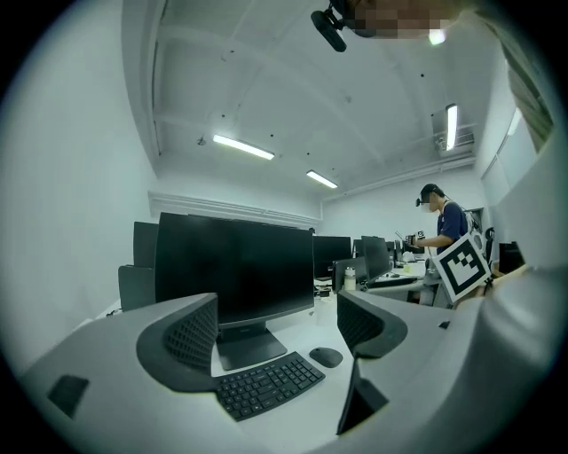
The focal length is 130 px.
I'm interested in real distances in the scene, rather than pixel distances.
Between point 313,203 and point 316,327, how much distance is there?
4.629 meters

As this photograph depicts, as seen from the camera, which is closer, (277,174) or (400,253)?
(400,253)

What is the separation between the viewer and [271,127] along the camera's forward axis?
2.345 m

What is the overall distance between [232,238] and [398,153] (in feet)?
14.314

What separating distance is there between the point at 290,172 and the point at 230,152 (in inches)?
70.39

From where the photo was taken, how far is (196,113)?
71.11 inches

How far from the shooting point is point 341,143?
2.685 metres

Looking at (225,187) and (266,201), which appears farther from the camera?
(266,201)

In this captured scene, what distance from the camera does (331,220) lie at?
4.555 metres

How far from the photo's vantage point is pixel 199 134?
7.406 feet

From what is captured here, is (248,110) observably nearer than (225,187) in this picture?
Yes

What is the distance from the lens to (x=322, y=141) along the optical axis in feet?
8.805

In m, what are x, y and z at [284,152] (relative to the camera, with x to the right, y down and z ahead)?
(0.048, -1.869, 3.058)

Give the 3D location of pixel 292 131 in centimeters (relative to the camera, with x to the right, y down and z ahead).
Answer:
(20.9, -201.9, 246.3)

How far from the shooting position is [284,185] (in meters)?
4.204

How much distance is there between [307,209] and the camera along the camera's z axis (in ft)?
15.100

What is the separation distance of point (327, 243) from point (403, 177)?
343.6cm
